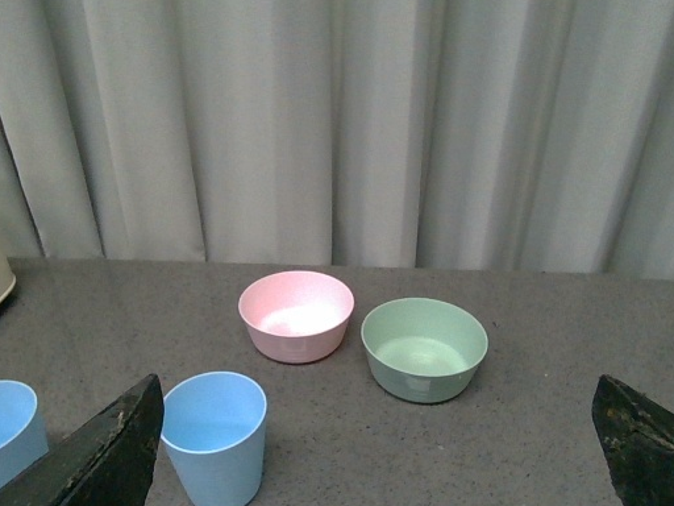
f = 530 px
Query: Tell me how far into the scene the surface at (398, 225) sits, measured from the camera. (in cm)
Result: Somewhere near 68 cm.
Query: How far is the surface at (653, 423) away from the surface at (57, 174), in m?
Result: 0.69 m or so.
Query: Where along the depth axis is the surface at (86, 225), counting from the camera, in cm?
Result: 69 cm from the camera.
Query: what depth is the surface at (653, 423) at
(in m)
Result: The surface at (653, 423) sits about 0.08 m away.
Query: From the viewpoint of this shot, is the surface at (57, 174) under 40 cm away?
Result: No
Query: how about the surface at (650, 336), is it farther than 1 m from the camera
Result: No
